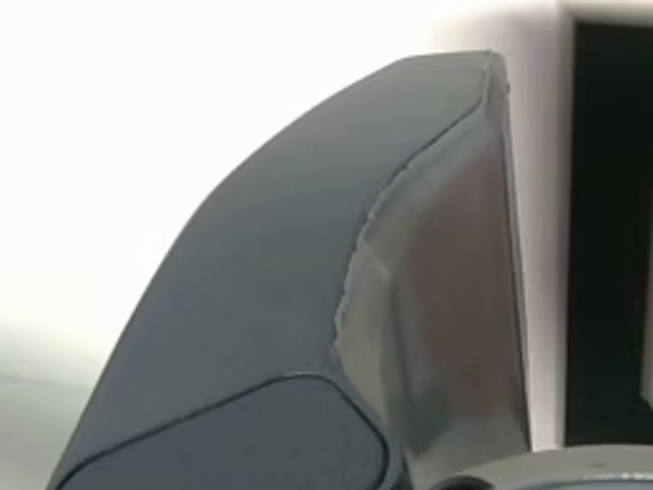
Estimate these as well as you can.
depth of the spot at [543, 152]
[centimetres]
17.8 centimetres.
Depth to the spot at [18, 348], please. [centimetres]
26.3 centimetres.
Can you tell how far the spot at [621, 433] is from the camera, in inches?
8.3 inches.
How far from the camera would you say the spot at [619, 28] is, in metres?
0.159 metres.
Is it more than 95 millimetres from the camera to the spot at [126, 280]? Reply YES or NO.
YES.
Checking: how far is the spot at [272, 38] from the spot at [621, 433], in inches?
4.4 inches.
